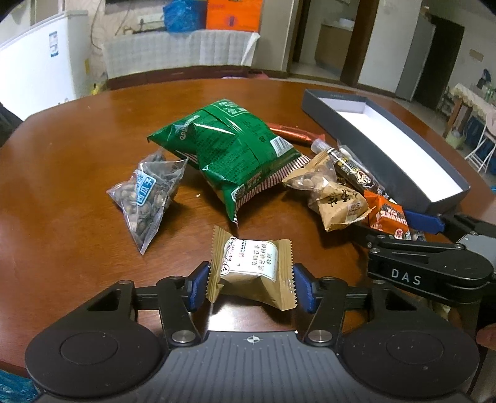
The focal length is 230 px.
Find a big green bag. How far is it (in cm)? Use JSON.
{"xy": [229, 154], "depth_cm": 18.8}
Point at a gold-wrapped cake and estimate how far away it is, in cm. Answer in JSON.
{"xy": [252, 269], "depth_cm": 12.6}
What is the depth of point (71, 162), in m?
0.24
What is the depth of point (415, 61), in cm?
216.9
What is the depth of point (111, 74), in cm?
131.1
